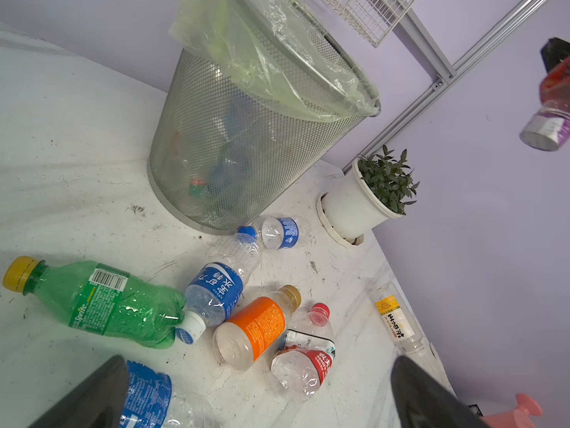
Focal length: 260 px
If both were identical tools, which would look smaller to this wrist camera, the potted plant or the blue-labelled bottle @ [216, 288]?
the potted plant

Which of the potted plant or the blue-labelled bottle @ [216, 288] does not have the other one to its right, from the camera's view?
the potted plant

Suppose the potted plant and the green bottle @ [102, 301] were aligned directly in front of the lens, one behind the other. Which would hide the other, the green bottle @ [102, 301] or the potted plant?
the green bottle

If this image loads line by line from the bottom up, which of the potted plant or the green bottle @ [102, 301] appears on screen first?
the green bottle

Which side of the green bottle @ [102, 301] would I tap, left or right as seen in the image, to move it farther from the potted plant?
right

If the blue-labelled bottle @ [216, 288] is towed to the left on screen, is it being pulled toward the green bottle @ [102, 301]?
yes

